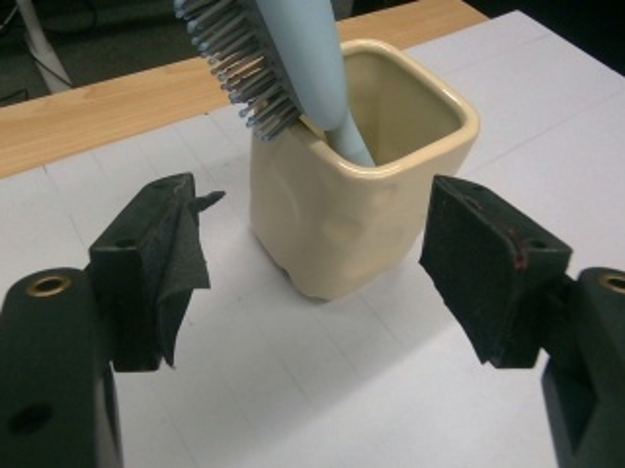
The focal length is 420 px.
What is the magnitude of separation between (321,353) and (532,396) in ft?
0.377

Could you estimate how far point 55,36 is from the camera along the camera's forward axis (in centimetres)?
144.3

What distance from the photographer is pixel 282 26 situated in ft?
0.398

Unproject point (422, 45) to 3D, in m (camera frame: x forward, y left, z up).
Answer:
(0.431, -0.111, 0.190)

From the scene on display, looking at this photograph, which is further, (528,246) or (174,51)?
(174,51)

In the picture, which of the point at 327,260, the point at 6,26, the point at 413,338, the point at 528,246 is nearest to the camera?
the point at 528,246

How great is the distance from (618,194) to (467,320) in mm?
322

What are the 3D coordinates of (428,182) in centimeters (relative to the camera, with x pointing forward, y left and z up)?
(18.5, -5.0, 2.2)

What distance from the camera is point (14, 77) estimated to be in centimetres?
127.0

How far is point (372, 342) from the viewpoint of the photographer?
0.234 metres

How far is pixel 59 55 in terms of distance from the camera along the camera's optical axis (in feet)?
4.519

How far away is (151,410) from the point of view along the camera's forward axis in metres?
0.195

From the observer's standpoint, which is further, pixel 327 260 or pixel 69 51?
pixel 69 51

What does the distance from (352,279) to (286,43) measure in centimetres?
13.0

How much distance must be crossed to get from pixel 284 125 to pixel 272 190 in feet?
0.157

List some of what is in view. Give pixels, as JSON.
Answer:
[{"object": "bristles", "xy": [243, 67]}]

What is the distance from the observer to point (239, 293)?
9.38 inches

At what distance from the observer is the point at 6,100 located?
120.8 cm
